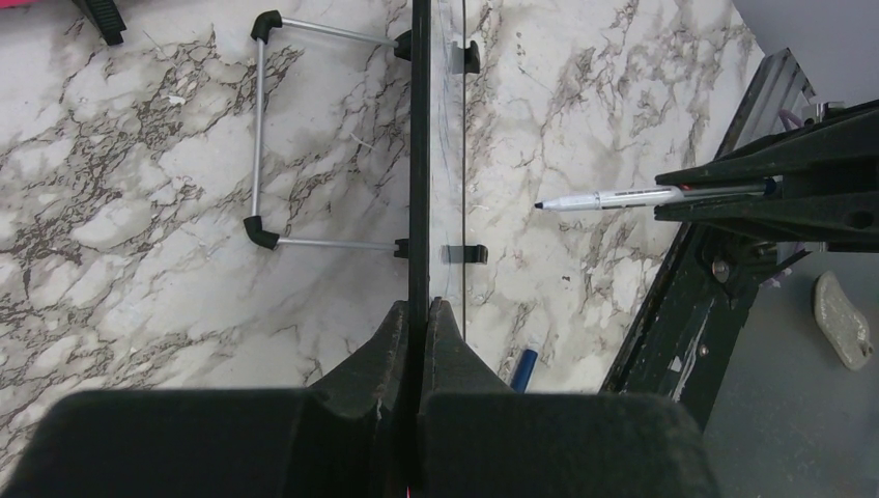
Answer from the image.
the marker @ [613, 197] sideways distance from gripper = 9.3 centimetres right
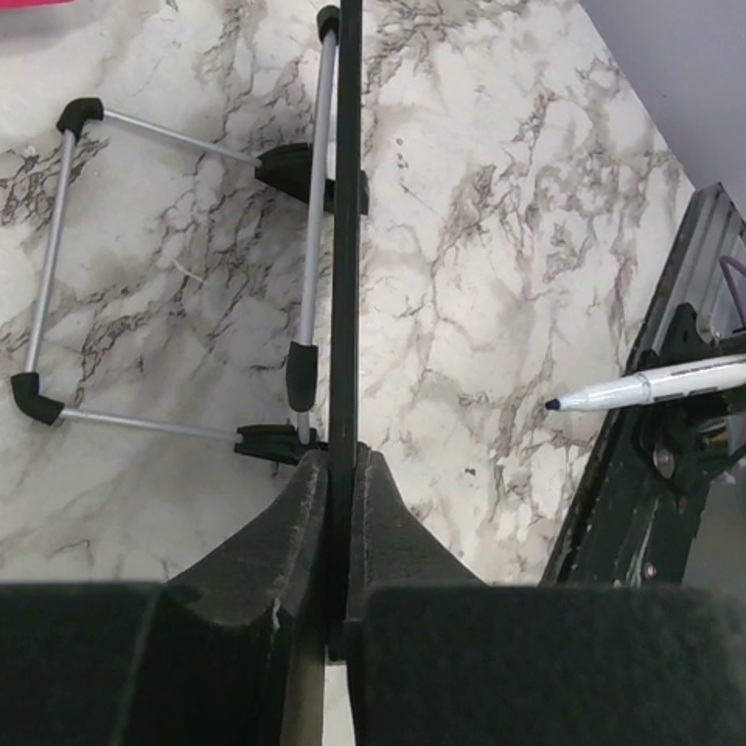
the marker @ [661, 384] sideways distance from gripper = 9.2 centimetres right
